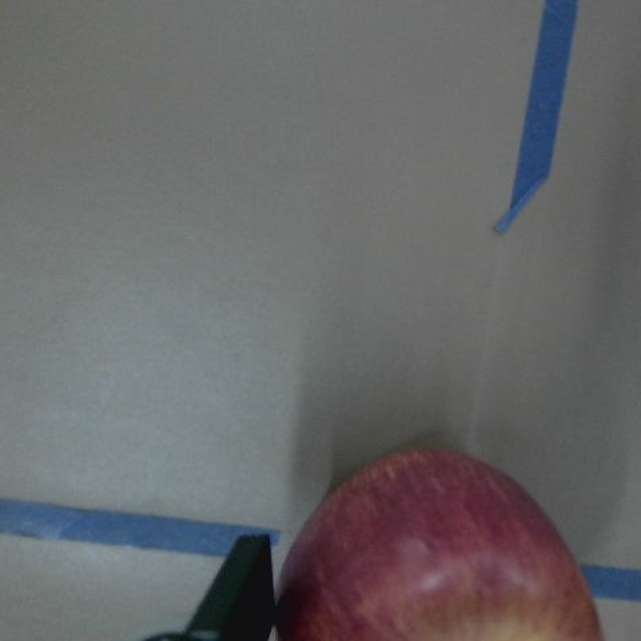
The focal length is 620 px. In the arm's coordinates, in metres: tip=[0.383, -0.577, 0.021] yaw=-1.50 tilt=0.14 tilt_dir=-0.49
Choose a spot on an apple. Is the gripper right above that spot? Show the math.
Apple: at (428, 548)
Spot straight below the gripper: (457, 544)
Error right in the picture ~ -0.010 m
Error up in the picture ~ 0.009 m
Picture right, in the arm's axes = (cos(yaw), sin(yaw)) = (cos(-1.50), sin(-1.50)) = (0.071, -0.997)
Picture up, in the arm's axes = (-sin(yaw), cos(yaw)) = (0.997, 0.071)
Move = error right * picture right + error up * picture up = -0.010 * (0.071, -0.997) + 0.009 * (0.997, 0.071) = (0.008, 0.011) m
Goal = tip + move = (0.383, -0.577) + (0.008, 0.011) = (0.391, -0.566) m
Length of the move = sqrt(0.008**2 + 0.011**2) = 0.014 m
Lined up (within 0.02 m)? 0.014 < 0.02, so yes
